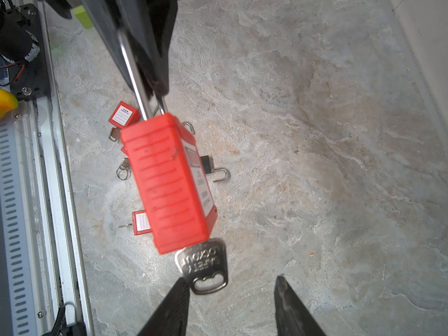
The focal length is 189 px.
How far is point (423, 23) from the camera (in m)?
0.38
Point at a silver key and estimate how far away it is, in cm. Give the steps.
Position in the image: (204, 266)
Opposite edges: (181, 276), (227, 260)
Size in the image = sqrt((227 - 181)**2 + (276 - 260)**2) = 49 px
Real size ~ 2.2 cm
Distance = focal length * real size / size in the image = 189 * 2.2 / 49 = 8.5 cm
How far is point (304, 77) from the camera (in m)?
0.38
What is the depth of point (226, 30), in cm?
40.1
